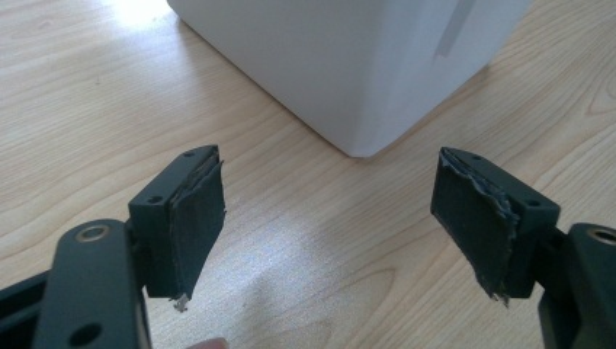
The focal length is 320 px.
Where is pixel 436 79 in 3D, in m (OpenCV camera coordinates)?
(0.066, -0.049, 0.160)

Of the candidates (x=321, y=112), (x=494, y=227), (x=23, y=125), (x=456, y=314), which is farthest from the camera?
(x=23, y=125)

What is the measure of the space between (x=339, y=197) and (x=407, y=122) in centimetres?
5.7

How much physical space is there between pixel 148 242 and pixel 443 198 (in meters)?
0.086

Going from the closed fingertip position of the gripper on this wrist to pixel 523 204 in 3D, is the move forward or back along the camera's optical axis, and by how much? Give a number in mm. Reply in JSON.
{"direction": "back", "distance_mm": 36}

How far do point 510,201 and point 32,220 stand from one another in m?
0.208

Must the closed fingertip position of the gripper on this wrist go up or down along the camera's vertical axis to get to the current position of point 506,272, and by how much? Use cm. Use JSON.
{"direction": "down", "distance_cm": 2.8}

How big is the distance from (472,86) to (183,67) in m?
0.205

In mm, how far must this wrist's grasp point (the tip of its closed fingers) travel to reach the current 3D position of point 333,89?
56

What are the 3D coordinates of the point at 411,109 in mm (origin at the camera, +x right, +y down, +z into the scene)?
(55, -34, 166)

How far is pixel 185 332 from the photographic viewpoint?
0.134 m

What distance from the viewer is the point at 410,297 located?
14.4 centimetres

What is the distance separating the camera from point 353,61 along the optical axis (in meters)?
0.128

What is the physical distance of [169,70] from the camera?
0.222 m

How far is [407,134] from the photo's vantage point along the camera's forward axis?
19.5cm

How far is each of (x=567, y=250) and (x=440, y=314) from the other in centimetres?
8.8

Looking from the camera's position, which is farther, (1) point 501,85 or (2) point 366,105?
(1) point 501,85

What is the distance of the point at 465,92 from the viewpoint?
0.216m

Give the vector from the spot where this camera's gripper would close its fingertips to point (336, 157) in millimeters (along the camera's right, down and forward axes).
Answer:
(12, -5, 77)

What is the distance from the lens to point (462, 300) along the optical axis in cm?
14.4

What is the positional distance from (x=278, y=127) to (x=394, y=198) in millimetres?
82

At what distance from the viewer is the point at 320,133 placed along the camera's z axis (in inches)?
7.28

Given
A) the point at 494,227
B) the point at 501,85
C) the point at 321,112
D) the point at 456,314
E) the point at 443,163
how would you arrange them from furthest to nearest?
1. the point at 501,85
2. the point at 321,112
3. the point at 456,314
4. the point at 443,163
5. the point at 494,227

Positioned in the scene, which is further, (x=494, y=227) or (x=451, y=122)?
(x=451, y=122)

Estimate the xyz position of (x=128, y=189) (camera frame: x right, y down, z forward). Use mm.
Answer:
(-98, 8, 170)

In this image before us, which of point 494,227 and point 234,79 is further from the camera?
point 234,79

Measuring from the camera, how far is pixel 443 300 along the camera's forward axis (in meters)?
0.144
